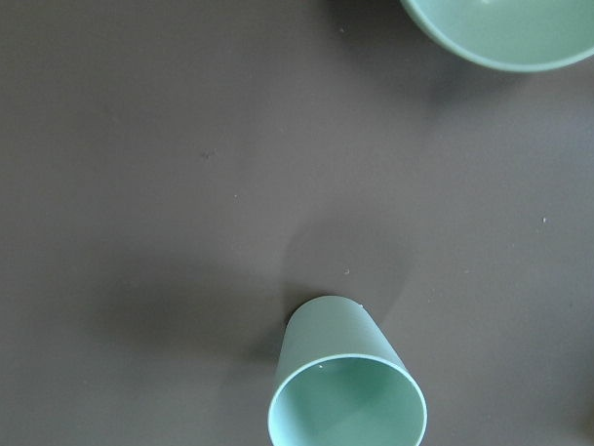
> Which is the closer of the two, the point at (315,348) or the point at (533,88)?
a) the point at (315,348)
b) the point at (533,88)
a)
> How far does the point at (439,217) lie from the point of view of this shot?
a) 481 mm
b) 278 mm
b)
> Estimate how far the point at (315,348) lies from the point at (533,88) in the physical scene.
a) 192 mm
b) 289 mm
a)
> The point at (10,312) — depth?
a) 79 mm
b) 282 mm
c) 149 mm
d) 532 mm
b)
> The point at (425,305): more than 220 mm from the lens or not?
a) Yes
b) No
a)
> I'd like the distance from the camera to the point at (127,383).
a) 496 mm
b) 300 mm
c) 181 mm
d) 821 mm
b)
